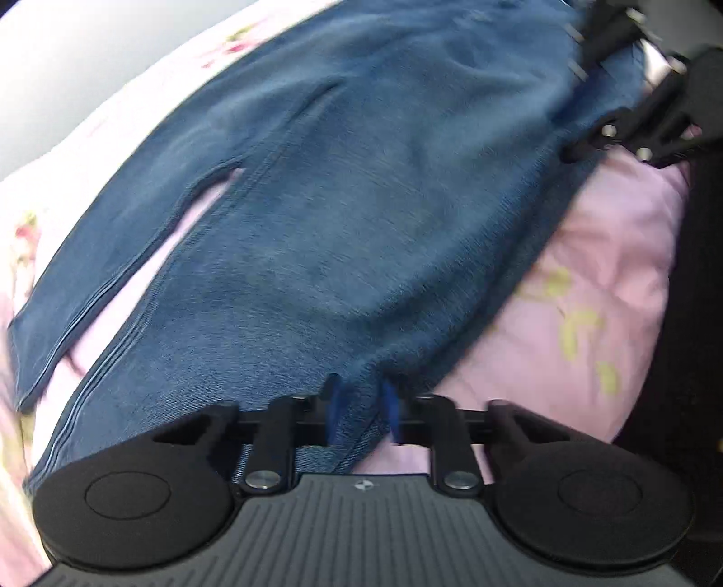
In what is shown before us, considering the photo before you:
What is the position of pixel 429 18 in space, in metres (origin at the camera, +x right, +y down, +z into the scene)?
(0.081, -0.344, 0.292)

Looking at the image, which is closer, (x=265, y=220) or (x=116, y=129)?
(x=265, y=220)

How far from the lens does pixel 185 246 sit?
22.8cm

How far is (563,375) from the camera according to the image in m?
0.16

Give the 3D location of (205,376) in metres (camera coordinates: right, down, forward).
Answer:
(-0.100, 0.048, 0.194)

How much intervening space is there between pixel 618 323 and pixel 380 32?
384mm

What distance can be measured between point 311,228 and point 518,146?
0.527 feet

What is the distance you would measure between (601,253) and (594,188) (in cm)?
5.5

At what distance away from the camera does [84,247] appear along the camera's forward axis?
0.28 meters

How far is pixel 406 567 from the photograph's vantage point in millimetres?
39

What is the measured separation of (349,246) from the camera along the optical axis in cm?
20.4

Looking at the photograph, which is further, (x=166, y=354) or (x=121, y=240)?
(x=121, y=240)

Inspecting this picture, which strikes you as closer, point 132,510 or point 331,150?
point 132,510

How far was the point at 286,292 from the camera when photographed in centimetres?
19.9

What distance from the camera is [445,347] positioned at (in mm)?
175

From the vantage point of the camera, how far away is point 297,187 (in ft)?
0.76

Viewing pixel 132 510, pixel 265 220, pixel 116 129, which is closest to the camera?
pixel 132 510

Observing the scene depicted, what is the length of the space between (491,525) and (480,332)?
14.1cm

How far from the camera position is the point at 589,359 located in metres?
0.15

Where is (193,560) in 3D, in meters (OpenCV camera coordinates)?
(-0.027, 0.041, 0.036)

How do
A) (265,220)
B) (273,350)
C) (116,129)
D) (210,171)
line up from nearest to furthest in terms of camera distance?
(273,350) < (265,220) < (210,171) < (116,129)

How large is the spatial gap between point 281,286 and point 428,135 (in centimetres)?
15.6

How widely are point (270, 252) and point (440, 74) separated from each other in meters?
0.22
